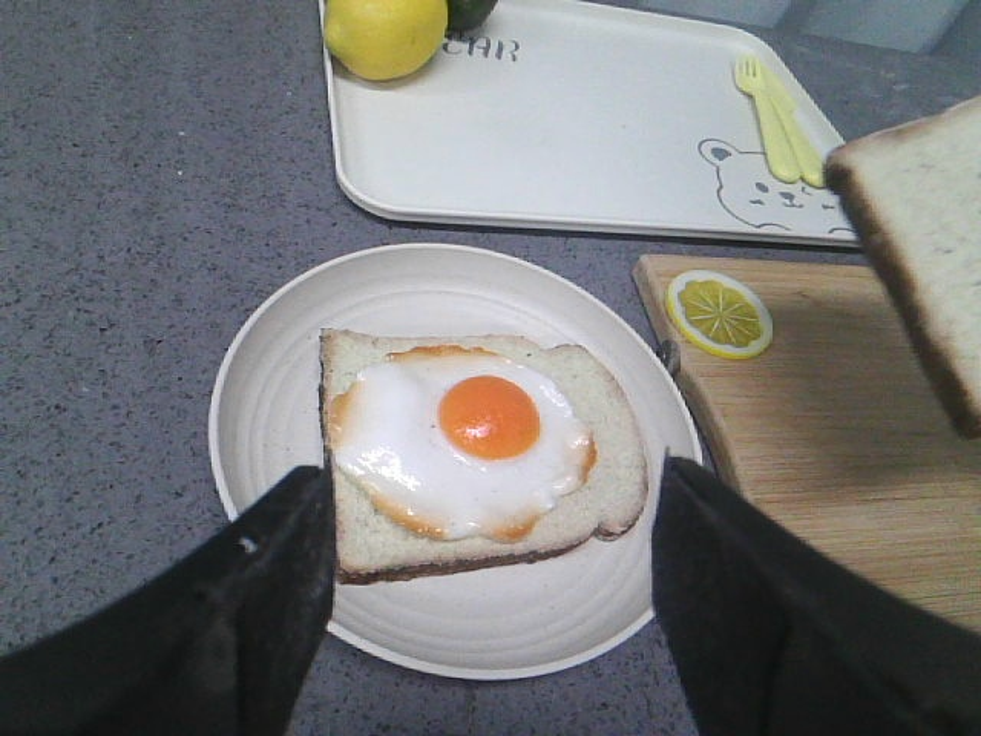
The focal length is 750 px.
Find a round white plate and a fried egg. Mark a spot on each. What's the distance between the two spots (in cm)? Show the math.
Round white plate: at (275, 353), depth ≈ 31.8 cm
Fried egg: at (486, 417), depth ≈ 30.0 cm
Gap in the image plane ≈ 9.3 cm
Depth gap = 31.8 - 30.0 = 1.8 cm
Total distance = √(gap in the image plane² + depth gap²) = √(9.3² + 1.8²) = 9.5 cm
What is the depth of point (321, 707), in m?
0.247
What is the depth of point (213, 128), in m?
0.418
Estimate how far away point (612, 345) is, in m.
0.354
